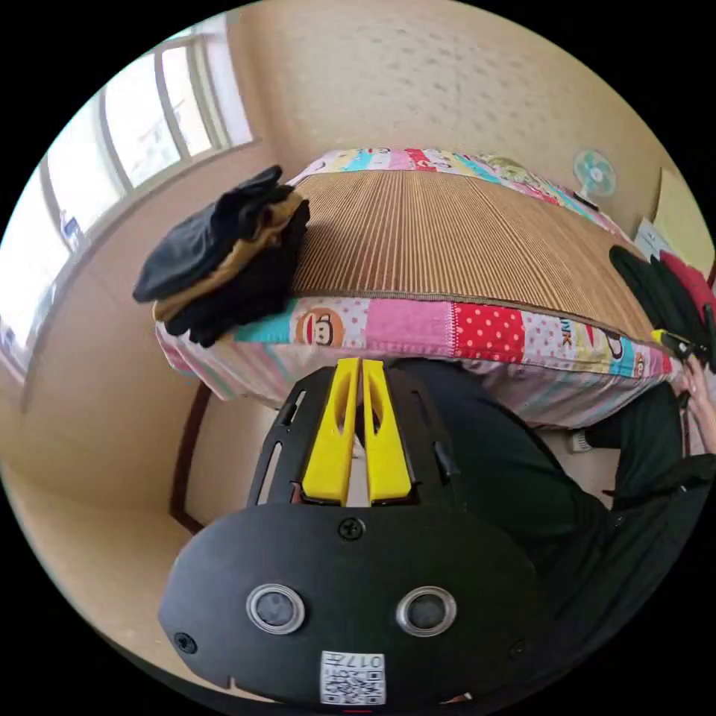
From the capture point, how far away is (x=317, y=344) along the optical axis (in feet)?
1.291

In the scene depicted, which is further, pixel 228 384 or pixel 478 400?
pixel 228 384

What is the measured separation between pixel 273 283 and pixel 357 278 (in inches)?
6.76

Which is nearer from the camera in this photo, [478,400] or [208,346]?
[478,400]

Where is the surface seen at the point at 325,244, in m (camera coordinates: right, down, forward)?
(-0.100, -0.322, 0.506)

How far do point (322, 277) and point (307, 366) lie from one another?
20.2 cm

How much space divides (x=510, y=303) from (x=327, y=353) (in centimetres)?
37.7

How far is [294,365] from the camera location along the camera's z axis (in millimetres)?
461

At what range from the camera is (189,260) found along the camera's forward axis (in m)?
0.270

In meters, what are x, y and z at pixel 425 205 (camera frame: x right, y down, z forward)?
(0.213, -0.537, 0.572)

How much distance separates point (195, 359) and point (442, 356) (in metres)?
0.678

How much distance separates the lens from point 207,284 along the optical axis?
29.3 centimetres

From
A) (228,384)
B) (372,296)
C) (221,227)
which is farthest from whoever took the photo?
(228,384)

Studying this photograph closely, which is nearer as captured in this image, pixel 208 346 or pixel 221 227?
pixel 221 227

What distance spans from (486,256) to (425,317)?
26.2 centimetres

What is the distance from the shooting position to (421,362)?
36.8cm

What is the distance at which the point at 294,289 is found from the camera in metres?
0.432

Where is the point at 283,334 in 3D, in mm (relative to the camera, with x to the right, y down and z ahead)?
(-158, -60, 400)

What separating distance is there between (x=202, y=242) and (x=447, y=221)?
2.018 feet

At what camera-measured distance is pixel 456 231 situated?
0.475 metres

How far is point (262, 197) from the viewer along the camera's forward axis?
0.294 meters

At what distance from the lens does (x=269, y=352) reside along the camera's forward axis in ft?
1.432

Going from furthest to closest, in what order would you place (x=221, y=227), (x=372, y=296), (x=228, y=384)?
(x=228, y=384) → (x=372, y=296) → (x=221, y=227)
